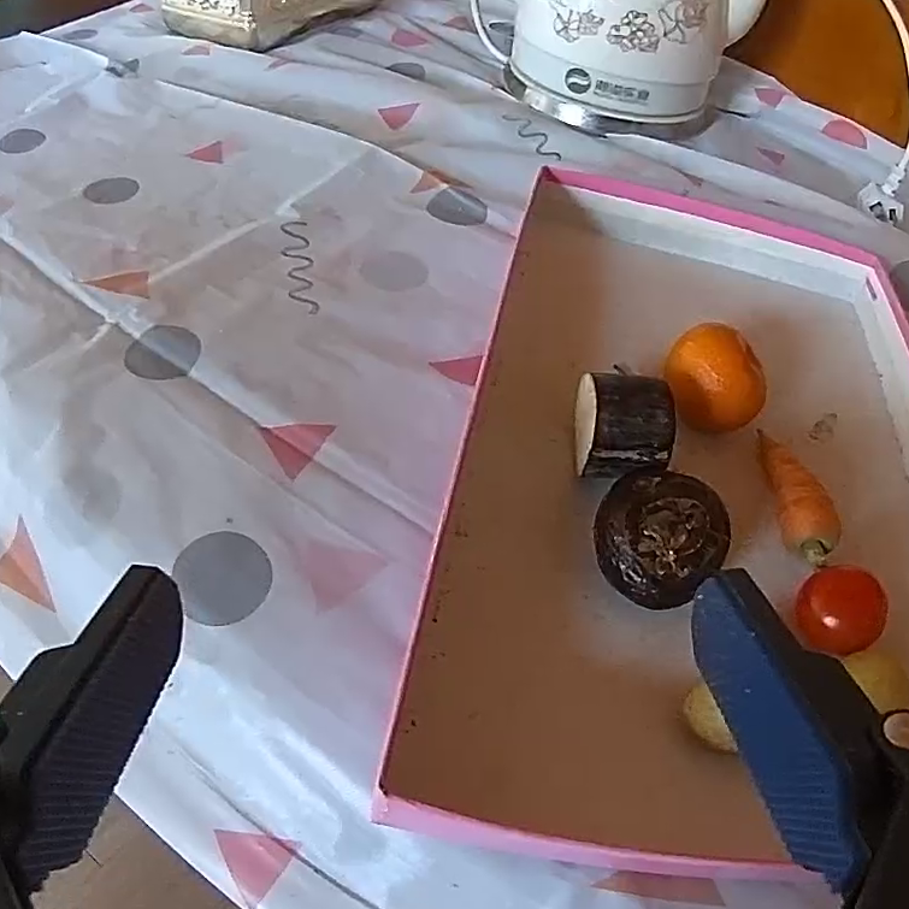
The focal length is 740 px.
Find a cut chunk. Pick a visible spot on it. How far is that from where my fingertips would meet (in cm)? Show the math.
Where the fingertips would meet: pixel (433, 562), depth: about 13.1 cm
Cut chunk: pixel (625, 423), depth: about 22.5 cm
Forward = object depth - fingertip depth = 22.5 - 13.1 = 9.4 cm
Right of the fingertips: about 5.9 cm
Down from the fingertips: about -1.8 cm
Straight-line distance = sqrt(forward^2 + right^2 + down^2) = sqrt(9.4^2 + 5.9^2 + (-1.8)^2) = 11.2 cm
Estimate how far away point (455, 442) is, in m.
0.26
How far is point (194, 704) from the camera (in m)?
0.19
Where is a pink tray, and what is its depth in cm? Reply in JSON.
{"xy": [695, 218], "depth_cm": 35.2}
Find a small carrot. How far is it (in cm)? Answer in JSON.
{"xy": [800, 495], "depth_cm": 22.9}
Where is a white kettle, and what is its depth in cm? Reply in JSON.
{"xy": [623, 13], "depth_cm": 41.7}
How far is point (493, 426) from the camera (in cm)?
26.0
